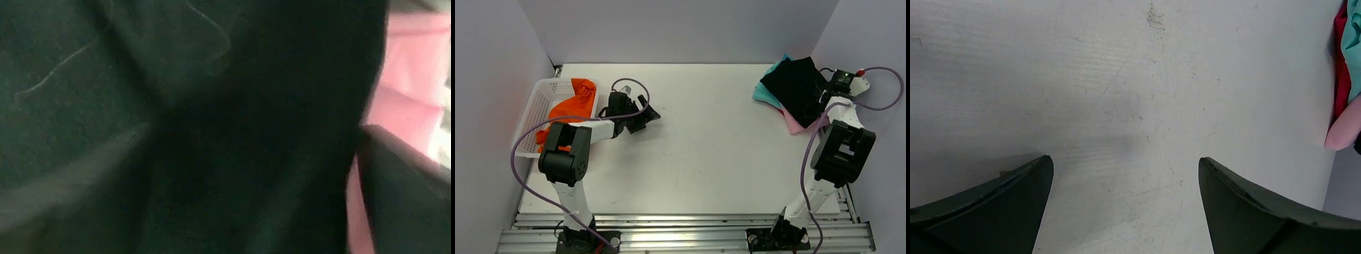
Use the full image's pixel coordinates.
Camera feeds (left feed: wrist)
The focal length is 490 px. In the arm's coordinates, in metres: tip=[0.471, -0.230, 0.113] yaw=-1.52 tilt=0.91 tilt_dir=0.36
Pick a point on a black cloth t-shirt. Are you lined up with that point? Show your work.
Black cloth t-shirt: pixel (109, 43)
Spot straight below the gripper: (246, 126)
Offset right in the image ≈ -0.045 m
Offset up in the image ≈ 0.025 m
Image right, in the arm's axes = (cos(yaw), sin(yaw)) = (cos(-1.52), sin(-1.52)) = (0.051, -0.999)
Image up, in the arm's axes = (-sin(yaw), cos(yaw)) = (0.999, 0.051)
Move = offset right × image right + offset up × image up = -0.045 × (0.051, -0.999) + 0.025 × (0.999, 0.051) = (0.023, 0.046) m
New position = tip + move = (0.471, -0.230) + (0.023, 0.046) = (0.494, -0.184) m
Length of the move = √(0.023² + 0.046²) = 0.051 m
Lined up (within 0.02 m)? 0.051 ≥ 0.02, so no
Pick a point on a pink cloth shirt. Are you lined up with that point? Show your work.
Pink cloth shirt: pixel (416, 67)
Spot straight below the gripper: (246, 126)
Offset right in the image ≈ 0.045 m
Offset up in the image ≈ 0.018 m
Image right, in the arm's axes = (cos(yaw), sin(yaw)) = (cos(-1.52), sin(-1.52)) = (0.051, -0.999)
Image up, in the arm's axes = (-sin(yaw), cos(yaw)) = (0.999, 0.051)
Move = offset right × image right + offset up × image up = 0.045 × (0.051, -0.999) + 0.018 × (0.999, 0.051) = (0.020, -0.044) m
New position = tip + move = (0.471, -0.230) + (0.020, -0.044) = (0.491, -0.274) m
Length of the move = √(0.020² + (-0.044)²) = 0.048 m
Lined up (within 0.02 m)? 0.048 ≥ 0.02, so no
